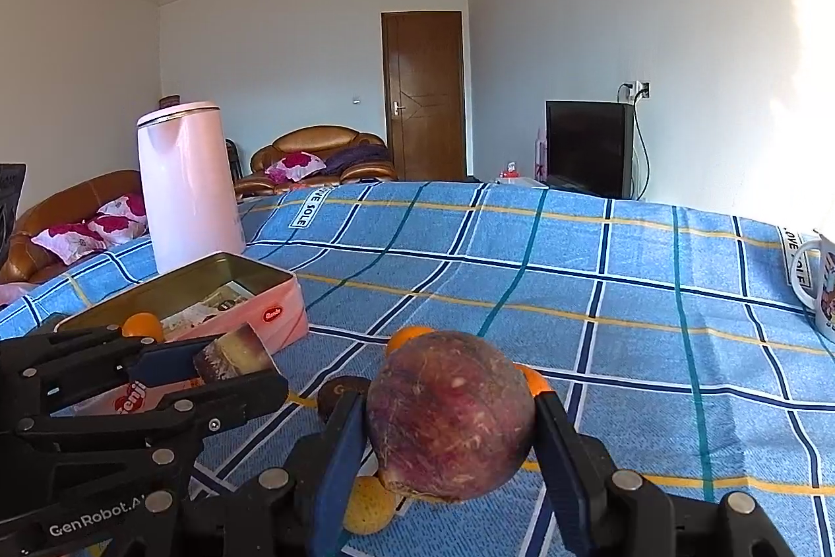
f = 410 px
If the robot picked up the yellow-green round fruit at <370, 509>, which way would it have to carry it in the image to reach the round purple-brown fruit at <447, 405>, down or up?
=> up
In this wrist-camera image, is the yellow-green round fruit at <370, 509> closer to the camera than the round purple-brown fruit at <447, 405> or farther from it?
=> farther
